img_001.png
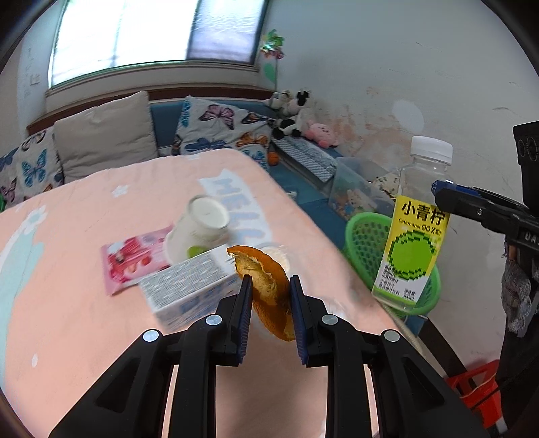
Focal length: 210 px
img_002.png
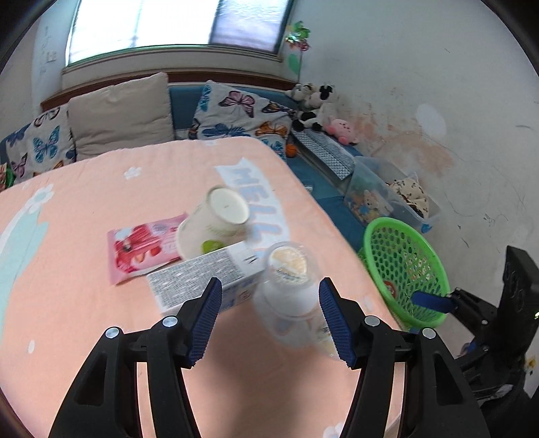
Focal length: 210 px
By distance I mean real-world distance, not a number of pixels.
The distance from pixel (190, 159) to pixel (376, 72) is 1164 millimetres.
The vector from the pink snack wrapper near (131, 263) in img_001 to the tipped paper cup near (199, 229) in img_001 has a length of 109 millimetres.
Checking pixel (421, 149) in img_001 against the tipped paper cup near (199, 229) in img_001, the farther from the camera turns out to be the tipped paper cup near (199, 229) in img_001.
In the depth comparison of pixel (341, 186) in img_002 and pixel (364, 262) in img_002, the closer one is pixel (364, 262) in img_002.
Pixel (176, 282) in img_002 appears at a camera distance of 162 millimetres.
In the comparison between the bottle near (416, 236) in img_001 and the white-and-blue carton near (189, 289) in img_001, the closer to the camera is the bottle.
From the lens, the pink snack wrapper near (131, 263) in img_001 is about 220 millimetres away.
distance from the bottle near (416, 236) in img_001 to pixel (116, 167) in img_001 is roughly 1164 millimetres
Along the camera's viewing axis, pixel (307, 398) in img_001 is 165 millimetres out.
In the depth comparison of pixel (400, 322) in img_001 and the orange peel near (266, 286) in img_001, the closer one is the orange peel near (266, 286) in img_001.
